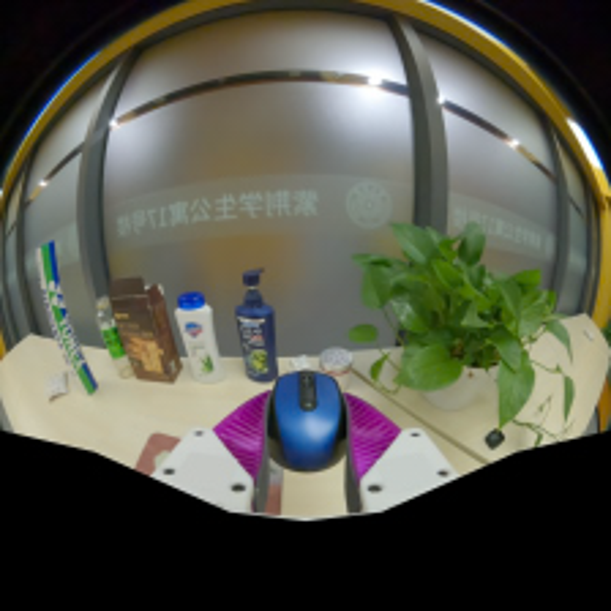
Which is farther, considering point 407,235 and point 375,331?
point 375,331

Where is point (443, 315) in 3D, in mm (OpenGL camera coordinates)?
(239, -18, -367)

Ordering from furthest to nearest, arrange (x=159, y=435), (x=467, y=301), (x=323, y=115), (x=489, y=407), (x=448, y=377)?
(x=323, y=115) > (x=489, y=407) > (x=159, y=435) > (x=467, y=301) > (x=448, y=377)

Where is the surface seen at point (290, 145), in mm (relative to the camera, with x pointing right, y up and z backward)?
(-37, 385, -485)

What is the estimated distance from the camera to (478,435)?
31.4 centimetres

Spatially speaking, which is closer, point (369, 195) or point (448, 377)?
point (448, 377)

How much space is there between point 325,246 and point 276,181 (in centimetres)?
20.8

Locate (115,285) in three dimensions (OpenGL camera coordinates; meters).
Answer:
(-0.397, 0.041, -0.378)

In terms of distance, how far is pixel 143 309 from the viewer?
0.396 m

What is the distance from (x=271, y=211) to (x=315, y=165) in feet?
0.522

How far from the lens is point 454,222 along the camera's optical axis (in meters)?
0.572

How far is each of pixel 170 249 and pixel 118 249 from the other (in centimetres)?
20.6

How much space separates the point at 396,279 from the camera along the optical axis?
356 millimetres

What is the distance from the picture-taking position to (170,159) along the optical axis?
465 millimetres

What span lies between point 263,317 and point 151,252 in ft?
1.372

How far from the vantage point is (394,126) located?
0.464 meters

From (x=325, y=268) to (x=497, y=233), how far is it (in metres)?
0.625

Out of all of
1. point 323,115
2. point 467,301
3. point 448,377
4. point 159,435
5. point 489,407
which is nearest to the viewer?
point 448,377

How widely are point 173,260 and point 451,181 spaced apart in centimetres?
82.0

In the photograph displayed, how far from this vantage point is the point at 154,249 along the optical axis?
1.840 feet

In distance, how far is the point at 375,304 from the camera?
1.352ft

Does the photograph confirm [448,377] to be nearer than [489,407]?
Yes

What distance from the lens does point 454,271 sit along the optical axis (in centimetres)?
27.3
